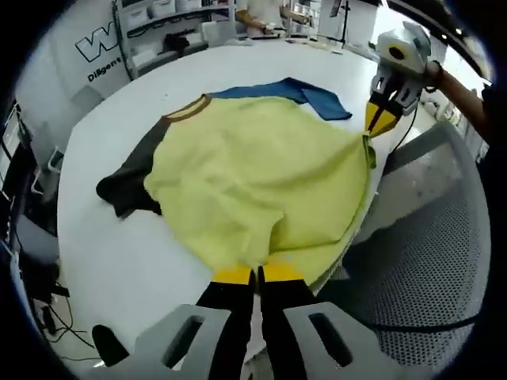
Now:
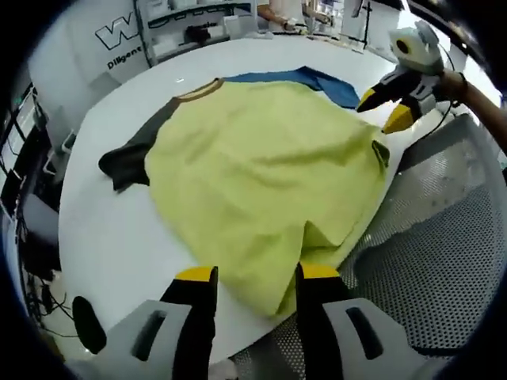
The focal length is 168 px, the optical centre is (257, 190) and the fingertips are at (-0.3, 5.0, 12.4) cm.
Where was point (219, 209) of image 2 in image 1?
[226, 229]
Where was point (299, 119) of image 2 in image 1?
[290, 138]
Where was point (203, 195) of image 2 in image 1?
[208, 216]
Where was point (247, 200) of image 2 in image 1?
[251, 220]
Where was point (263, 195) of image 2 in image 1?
[264, 215]
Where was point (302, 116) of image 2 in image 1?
[293, 135]
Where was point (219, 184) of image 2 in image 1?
[222, 206]
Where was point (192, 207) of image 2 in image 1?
[201, 229]
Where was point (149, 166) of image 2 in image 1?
[149, 191]
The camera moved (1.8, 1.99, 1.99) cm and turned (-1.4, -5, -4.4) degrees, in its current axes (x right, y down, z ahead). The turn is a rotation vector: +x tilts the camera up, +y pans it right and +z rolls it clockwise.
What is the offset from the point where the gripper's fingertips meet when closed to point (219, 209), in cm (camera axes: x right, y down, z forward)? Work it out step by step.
In image 1: (226, 229)
Lens distortion: small
Corrected for the turn = (226, 229) rotated by (1.4, 5, 4.4) degrees = (238, 222)
Disparity in x = 238 - 219 = 19 px
Pixels from centre = 238 - 257 = -19 px
Depth = (focal length * move right - pixels from centre * move ahead) / disparity = (168 * 1.8 - (-19) * 1.99) / 19 = (302.4 - (-37.81)) / 19 = 340.21 / 19 = 17.9 cm
Right of the camera = (x - centre x) * depth / focal length = (219 - 257) * 17.9 / 168 = -4.0 cm
Down from the camera = (y - centre y) * depth / focal length = (209 - 190) * 17.9 / 168 = 2.0 cm
From the fingertips = (right, down, depth) - fingertips = (-4.0, 2.0, 17.9) - (-0.3, 5.0, 12.4) = (-3.7, -3.0, 5.5) cm
Would the fingertips close on that exact spot? no
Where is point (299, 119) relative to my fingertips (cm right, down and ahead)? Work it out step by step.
In image 1: (290, 138)
Lens distortion: too large to triangulate
Depth by eye ≈ 24.8 cm
Right of the camera ≈ 6.7 cm
Down from the camera ≈ -11.3 cm
From the fingertips = (right, down, depth) - fingertips = (6.7, -11.3, 24.8) - (-0.3, 5.0, 12.4) = (7.0, -16.3, 12.4) cm
Would the fingertips close on that exact spot? no
